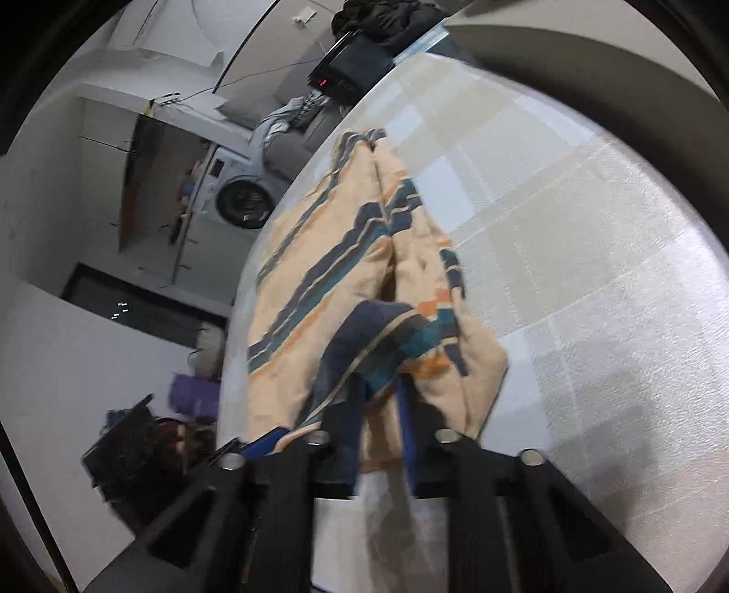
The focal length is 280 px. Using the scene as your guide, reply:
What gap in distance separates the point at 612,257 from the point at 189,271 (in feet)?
10.675

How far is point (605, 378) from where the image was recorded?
0.077 metres

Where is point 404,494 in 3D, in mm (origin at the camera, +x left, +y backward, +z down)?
(-17, -130, 98)

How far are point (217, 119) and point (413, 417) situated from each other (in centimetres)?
218.8

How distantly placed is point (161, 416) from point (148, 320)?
1513mm

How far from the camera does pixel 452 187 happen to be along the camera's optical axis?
174 mm

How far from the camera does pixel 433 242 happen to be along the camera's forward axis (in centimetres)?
16.1

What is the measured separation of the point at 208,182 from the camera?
5.517 feet

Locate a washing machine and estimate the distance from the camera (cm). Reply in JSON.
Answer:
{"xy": [239, 195], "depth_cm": 189.3}

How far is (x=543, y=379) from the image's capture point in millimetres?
98

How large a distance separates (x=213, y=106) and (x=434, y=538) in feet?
8.013

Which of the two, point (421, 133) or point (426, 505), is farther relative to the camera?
point (421, 133)

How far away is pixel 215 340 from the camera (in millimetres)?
1608

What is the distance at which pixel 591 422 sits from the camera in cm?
7.6

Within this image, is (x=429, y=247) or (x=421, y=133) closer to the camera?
(x=429, y=247)

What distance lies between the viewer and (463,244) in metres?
0.152

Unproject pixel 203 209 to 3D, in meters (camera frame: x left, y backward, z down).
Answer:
(1.394, -1.867, -0.859)

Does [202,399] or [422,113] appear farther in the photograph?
[202,399]
